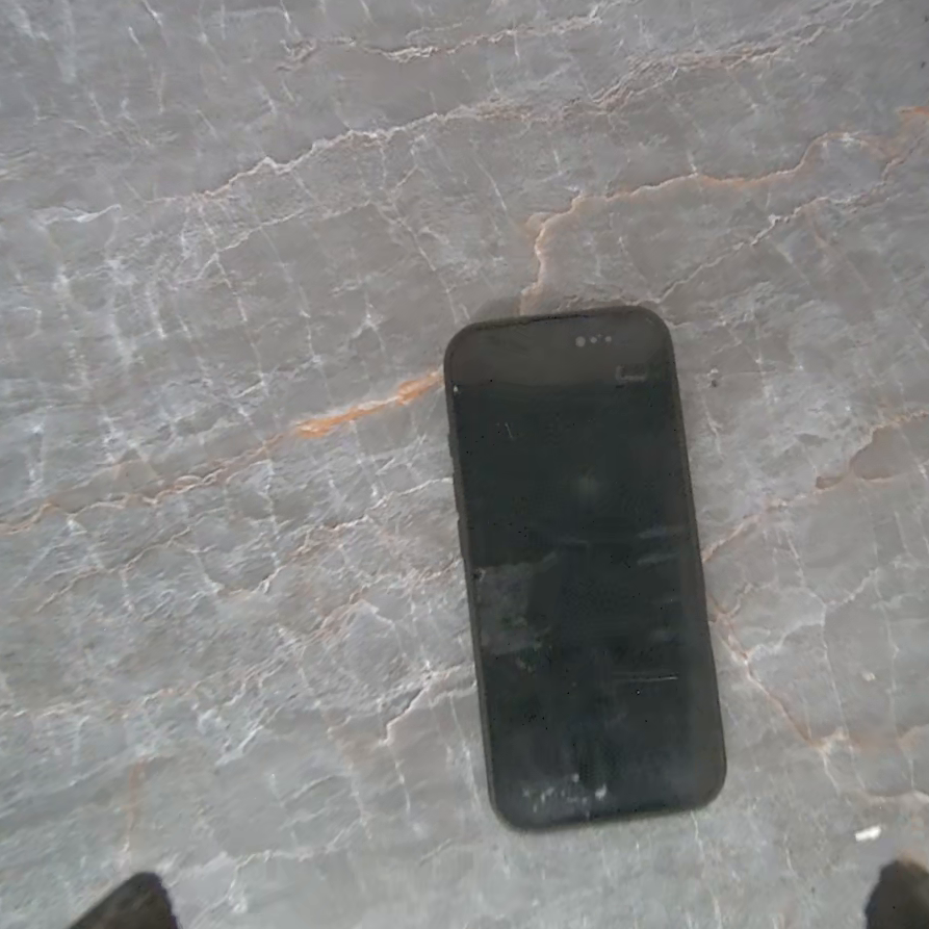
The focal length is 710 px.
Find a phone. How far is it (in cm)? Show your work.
Location: (595, 671)
Edges: (467, 580), (699, 554)
Size in pixels = sqrt((699 - 467)^2 + (580 - 554)^2) = 233 px
True size: about 7.3 cm
Distance from the camera = focal length * true size / size in pixels = 710 * 7.3 / 233 = 22.2 cm
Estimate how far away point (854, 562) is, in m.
0.236
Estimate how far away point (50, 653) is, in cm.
22.0
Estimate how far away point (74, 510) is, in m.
0.225
